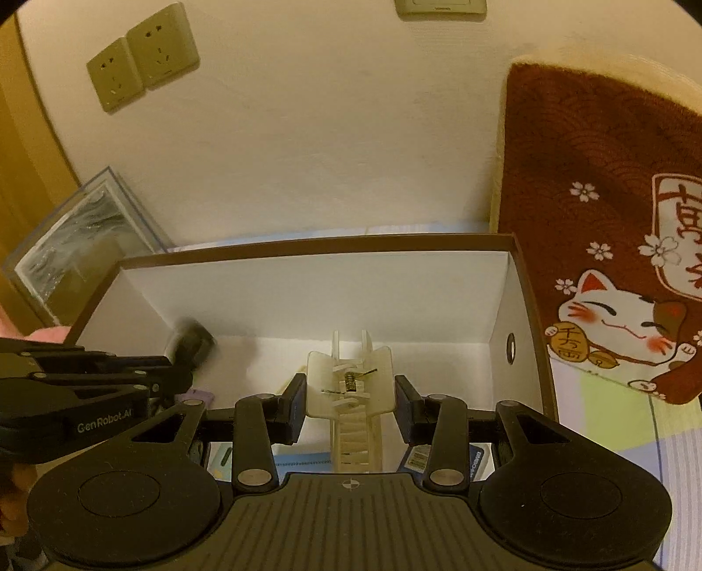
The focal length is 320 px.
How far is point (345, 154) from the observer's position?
0.337m

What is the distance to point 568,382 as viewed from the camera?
0.224 metres

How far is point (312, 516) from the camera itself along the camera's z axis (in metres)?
0.047

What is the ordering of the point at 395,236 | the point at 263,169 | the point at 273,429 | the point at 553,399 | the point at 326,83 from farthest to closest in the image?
the point at 263,169
the point at 326,83
the point at 395,236
the point at 553,399
the point at 273,429

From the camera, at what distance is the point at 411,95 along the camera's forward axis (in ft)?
0.901

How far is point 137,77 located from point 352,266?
359 mm

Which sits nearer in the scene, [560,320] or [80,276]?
[560,320]

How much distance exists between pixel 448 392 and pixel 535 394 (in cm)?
11.3

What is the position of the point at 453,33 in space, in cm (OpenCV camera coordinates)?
(9.6, -25.1, 21.7)

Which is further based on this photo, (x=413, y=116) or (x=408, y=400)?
(x=413, y=116)

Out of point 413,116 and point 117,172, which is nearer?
point 413,116

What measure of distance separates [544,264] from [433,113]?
19.8 centimetres

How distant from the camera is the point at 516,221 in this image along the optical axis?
182 millimetres

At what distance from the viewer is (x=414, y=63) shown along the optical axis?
0.813ft

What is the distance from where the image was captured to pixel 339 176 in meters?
0.360

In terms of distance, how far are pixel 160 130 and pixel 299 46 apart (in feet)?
0.679

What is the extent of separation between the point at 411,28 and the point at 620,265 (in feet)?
0.871

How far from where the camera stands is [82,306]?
1.146ft

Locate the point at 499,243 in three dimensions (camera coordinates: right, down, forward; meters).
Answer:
(0.091, -0.036, 0.184)

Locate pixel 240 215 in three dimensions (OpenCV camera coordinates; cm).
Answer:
(-14.9, -11.9, 41.6)

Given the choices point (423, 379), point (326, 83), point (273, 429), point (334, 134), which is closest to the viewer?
point (273, 429)

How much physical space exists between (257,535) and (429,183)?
0.369 metres

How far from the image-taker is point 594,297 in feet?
0.583
